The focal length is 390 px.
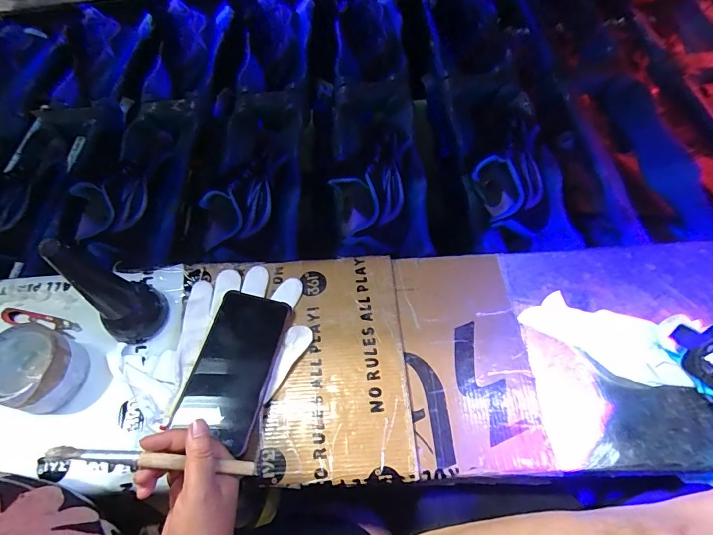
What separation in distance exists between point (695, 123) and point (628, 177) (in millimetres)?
173

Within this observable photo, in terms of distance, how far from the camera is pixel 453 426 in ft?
1.254

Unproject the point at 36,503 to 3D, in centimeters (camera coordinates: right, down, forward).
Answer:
(-25.4, 18.8, 29.2)

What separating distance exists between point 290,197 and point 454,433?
0.403 meters

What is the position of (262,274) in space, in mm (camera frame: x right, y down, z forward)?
(-116, 9, 473)

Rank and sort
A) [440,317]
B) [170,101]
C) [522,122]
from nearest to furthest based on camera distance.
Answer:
[440,317]
[522,122]
[170,101]

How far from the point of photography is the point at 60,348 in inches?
15.25

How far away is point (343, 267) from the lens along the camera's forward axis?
0.481 m

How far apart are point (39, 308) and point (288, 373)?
1.085 ft

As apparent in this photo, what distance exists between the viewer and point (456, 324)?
17.25 inches

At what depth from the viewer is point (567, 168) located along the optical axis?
746mm

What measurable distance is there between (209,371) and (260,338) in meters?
0.060

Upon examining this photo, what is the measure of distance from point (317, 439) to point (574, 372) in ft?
0.889

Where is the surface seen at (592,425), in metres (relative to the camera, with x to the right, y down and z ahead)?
(0.226, 0.153, 0.384)

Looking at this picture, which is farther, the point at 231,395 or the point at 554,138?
the point at 554,138

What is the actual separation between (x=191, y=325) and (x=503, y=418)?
33.9 centimetres

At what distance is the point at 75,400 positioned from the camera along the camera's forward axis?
404mm

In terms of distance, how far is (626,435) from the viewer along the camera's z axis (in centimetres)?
37.9

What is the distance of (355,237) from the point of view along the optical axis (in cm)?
52.3

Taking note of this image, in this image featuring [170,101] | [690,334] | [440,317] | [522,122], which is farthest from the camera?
[170,101]

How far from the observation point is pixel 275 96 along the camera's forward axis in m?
0.741

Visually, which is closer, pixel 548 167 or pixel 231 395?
pixel 231 395

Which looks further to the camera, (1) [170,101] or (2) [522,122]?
(1) [170,101]
